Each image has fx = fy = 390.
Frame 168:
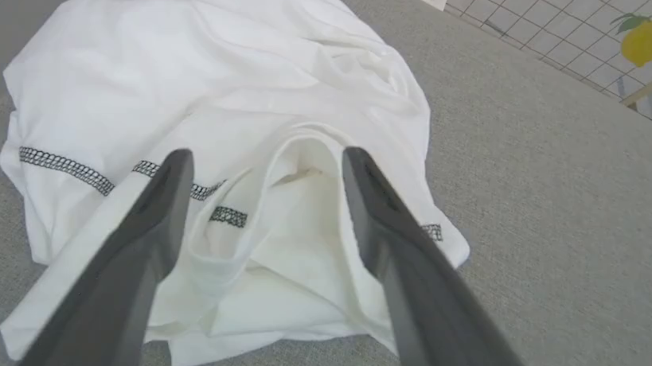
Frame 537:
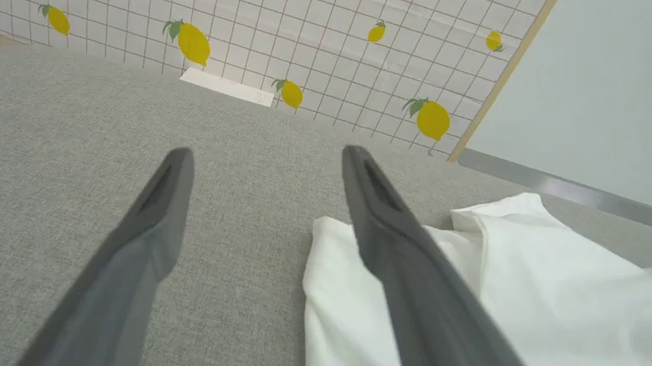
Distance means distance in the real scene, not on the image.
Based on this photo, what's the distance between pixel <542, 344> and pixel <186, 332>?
20 centimeters

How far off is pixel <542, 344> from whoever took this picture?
26 centimeters

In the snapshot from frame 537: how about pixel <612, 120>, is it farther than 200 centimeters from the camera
no

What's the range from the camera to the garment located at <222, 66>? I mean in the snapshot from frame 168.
23 centimeters

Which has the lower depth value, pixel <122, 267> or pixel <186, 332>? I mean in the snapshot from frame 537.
pixel <122, 267>

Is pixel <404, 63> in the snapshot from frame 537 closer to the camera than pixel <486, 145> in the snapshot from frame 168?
no

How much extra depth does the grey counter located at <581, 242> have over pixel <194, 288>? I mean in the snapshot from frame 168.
15 centimeters

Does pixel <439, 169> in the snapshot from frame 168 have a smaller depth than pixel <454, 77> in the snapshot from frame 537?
yes

